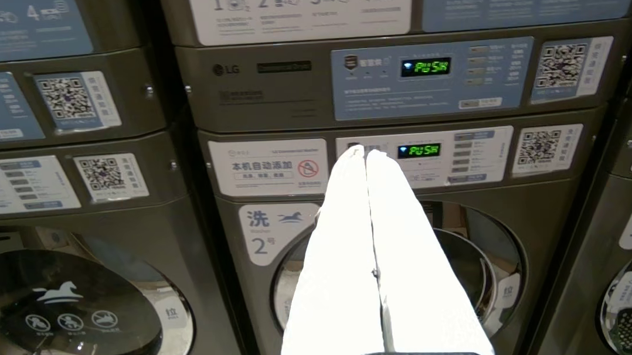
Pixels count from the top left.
<question>Were the display exchanged with an item placed at the very middle of the picture, in which direction, right or left, would the display be carried?</question>
<answer>Left.</answer>
<question>To centre the display by extending the frame, which side should I extend, left or right?</question>
<answer>Right.</answer>
